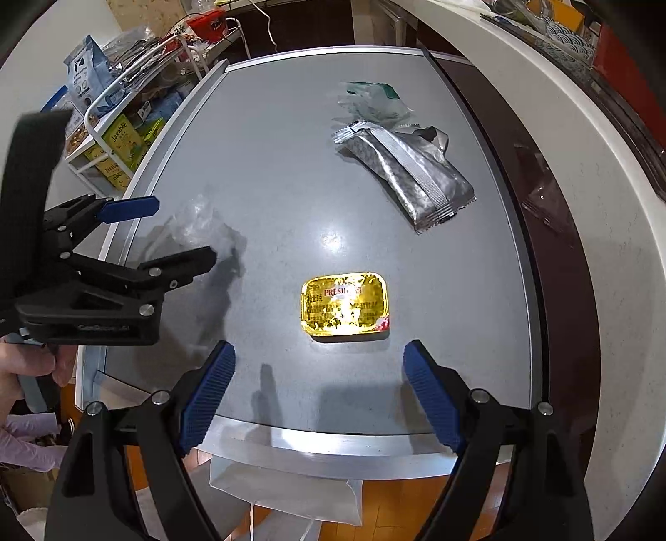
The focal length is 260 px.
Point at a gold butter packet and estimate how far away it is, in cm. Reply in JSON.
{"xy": [344, 304], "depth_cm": 14.1}
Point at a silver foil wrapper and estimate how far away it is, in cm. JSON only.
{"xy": [410, 175], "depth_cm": 16.8}
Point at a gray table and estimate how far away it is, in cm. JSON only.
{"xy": [271, 175], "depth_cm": 20.5}
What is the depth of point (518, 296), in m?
0.140
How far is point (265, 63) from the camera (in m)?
0.315
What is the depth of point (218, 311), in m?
0.168
